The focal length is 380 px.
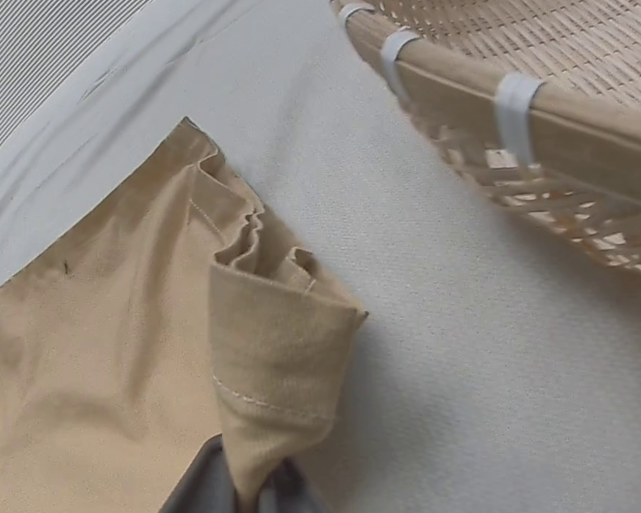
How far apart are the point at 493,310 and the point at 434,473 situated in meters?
0.052

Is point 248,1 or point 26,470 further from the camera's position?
point 248,1

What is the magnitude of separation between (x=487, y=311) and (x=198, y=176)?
0.146 m

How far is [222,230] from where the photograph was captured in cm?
17.0

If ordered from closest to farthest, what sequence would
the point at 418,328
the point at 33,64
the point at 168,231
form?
the point at 418,328
the point at 168,231
the point at 33,64

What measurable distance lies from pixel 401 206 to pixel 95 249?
0.182m

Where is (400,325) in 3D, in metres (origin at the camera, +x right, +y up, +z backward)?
(0.028, -0.024, -0.132)

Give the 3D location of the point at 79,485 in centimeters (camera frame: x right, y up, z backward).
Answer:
(-9.7, -10.0, -12.6)

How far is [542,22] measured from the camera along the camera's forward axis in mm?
170

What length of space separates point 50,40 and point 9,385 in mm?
1153

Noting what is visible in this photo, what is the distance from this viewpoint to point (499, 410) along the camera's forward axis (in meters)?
0.105

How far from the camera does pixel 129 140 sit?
13.18 inches

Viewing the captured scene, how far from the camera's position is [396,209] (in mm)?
157

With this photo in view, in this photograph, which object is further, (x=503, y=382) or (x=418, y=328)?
(x=418, y=328)

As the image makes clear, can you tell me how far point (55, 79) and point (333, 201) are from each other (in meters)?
1.220

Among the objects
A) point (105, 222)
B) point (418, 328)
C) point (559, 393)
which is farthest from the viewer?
point (105, 222)

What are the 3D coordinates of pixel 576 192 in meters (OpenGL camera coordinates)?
(0.054, 0.012, -0.073)

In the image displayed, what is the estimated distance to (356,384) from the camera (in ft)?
0.422

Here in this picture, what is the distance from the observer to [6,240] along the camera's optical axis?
1.278 ft

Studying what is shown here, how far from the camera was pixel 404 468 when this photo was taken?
10.9cm

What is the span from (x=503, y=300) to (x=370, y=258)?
5.3 cm

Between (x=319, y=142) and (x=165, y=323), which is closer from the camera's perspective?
(x=165, y=323)

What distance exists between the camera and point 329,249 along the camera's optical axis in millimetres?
163
